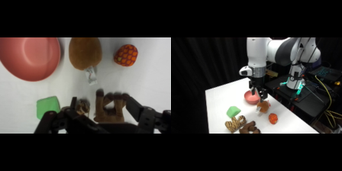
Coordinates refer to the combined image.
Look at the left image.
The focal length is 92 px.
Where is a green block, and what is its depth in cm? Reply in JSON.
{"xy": [47, 107], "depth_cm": 34.6}
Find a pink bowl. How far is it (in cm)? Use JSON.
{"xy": [30, 57], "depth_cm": 31.2}
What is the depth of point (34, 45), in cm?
30.1
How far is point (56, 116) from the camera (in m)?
0.100
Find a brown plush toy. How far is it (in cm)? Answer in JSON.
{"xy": [109, 118], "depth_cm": 34.2}
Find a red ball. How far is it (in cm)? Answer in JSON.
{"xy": [126, 55], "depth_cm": 26.5}
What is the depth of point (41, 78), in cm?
28.6
